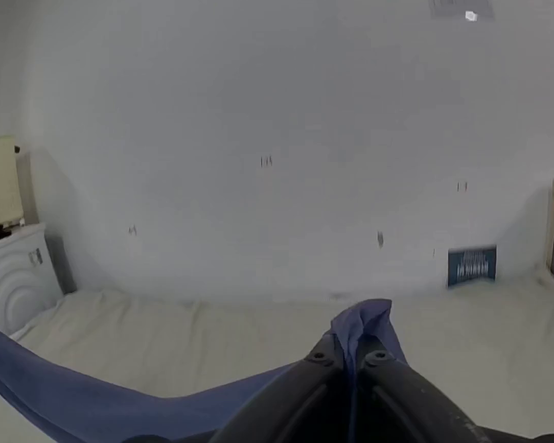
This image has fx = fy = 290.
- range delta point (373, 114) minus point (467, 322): 18 centimetres.
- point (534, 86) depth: 59 centimetres.
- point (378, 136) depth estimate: 79 centimetres.
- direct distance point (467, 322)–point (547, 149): 63 centimetres.
